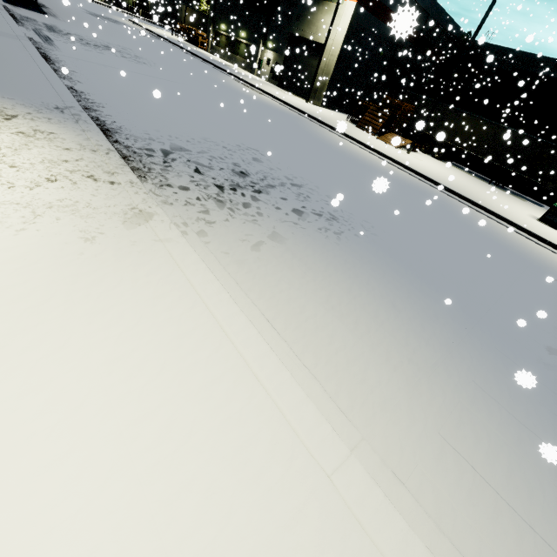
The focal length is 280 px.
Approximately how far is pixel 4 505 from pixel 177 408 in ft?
3.66

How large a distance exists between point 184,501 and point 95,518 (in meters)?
0.55

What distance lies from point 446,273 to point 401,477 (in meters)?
5.54

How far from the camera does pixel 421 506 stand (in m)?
2.63

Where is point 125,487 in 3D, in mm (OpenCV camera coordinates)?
(-1074, 1472, 1959)

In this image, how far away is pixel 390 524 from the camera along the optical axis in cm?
225

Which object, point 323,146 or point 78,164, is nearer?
point 78,164

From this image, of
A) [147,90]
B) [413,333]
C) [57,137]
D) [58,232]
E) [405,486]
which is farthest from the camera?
[147,90]

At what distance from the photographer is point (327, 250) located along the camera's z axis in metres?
6.08

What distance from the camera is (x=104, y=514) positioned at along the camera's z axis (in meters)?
1.83

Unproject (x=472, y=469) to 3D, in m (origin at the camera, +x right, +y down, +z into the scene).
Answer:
(2.20, 2.17, 3.16)

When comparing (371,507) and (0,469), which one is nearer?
(0,469)

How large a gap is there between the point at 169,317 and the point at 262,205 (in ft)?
14.1

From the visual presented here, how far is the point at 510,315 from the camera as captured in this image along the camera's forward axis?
6.35 meters

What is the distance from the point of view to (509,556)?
2.61 m

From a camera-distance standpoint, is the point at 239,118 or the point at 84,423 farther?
the point at 239,118

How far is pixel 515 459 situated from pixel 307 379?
2.79 m

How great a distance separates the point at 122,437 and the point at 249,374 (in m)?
1.20

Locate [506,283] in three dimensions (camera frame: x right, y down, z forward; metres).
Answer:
(6.39, 0.13, 7.79)

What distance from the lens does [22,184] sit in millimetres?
4168

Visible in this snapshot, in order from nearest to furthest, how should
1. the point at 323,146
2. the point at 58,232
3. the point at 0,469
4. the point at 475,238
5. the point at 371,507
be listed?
the point at 0,469 → the point at 371,507 → the point at 58,232 → the point at 475,238 → the point at 323,146

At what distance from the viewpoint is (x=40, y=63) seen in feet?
29.9

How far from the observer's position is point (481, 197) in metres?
15.7
